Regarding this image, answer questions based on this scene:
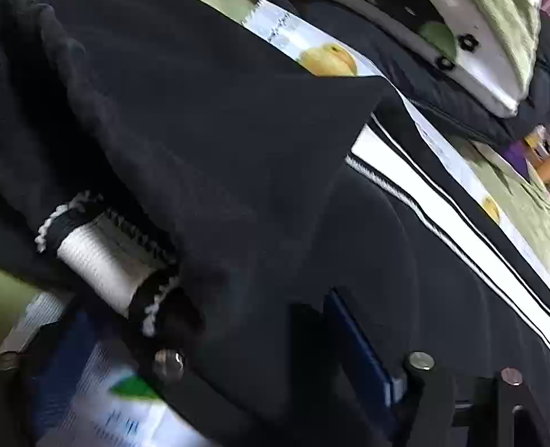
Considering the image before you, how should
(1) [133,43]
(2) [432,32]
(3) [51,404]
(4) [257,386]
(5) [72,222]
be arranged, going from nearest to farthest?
(3) [51,404]
(5) [72,222]
(4) [257,386]
(1) [133,43]
(2) [432,32]

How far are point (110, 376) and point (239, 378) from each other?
0.136 ft

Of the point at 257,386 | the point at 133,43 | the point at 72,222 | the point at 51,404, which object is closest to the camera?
the point at 51,404

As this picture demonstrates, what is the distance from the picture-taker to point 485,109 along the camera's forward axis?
0.381m

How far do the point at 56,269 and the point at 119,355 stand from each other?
0.034 meters

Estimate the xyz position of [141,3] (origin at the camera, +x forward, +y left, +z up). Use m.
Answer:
(0.175, 0.079, 0.140)

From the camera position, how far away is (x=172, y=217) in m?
0.088

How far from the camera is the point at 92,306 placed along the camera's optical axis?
9.3cm

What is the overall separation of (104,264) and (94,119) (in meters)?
0.041

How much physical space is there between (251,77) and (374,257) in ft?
0.367

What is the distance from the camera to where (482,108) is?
0.376 m

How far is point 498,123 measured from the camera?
40.1 centimetres

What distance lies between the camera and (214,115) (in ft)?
0.486

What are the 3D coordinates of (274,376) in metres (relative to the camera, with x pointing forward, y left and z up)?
(0.111, -0.001, -0.052)

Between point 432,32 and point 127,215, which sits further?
point 432,32

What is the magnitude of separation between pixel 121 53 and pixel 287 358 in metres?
0.159

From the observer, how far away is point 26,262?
0.290 ft

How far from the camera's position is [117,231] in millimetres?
94

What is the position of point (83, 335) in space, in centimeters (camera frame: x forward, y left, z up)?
(8.4, 5.3, -3.3)

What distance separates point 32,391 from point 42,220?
5.1cm

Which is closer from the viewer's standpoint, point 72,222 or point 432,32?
point 72,222

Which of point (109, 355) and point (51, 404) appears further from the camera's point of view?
point (109, 355)

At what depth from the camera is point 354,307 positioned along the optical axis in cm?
10.4
